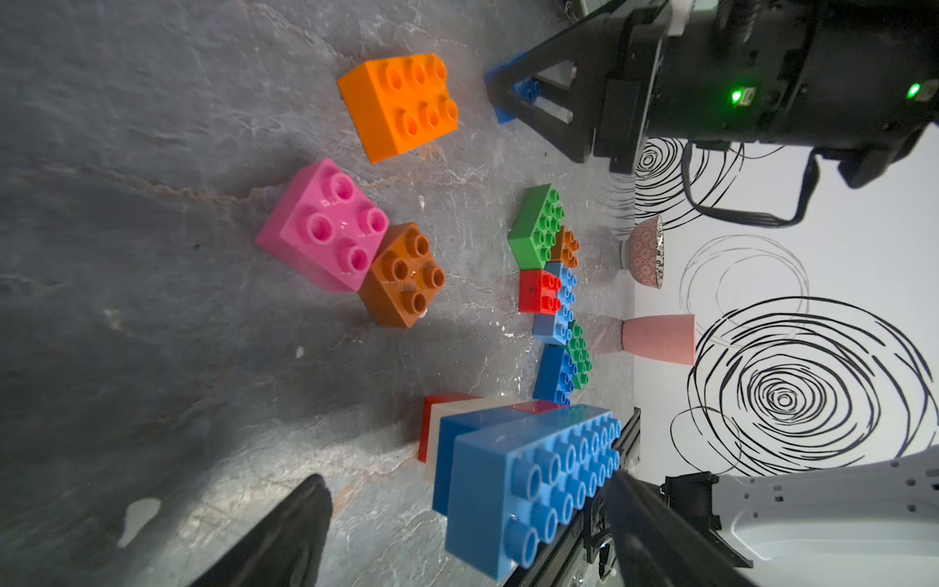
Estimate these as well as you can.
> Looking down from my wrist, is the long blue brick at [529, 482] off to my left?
No.
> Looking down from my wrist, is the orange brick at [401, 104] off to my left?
Yes.
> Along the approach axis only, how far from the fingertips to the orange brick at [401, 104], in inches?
Around 3.7 in.
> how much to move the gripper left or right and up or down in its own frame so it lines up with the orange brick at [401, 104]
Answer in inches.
Left by 1.1 in, up by 3.7 in.
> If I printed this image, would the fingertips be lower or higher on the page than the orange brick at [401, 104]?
Lower.
